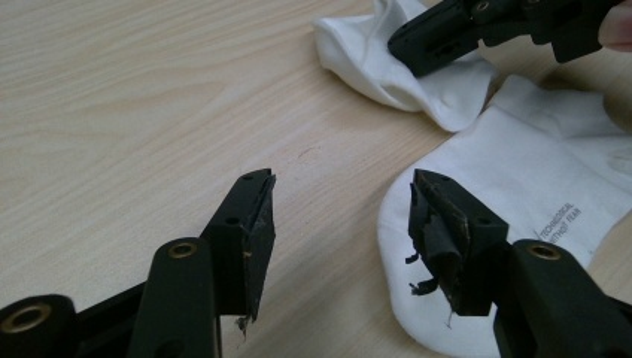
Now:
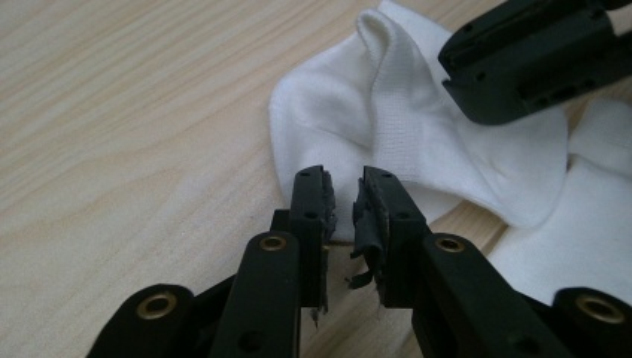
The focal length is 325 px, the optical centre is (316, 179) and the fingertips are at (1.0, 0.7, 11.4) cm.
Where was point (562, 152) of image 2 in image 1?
[482, 94]
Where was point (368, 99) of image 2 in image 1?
[367, 40]
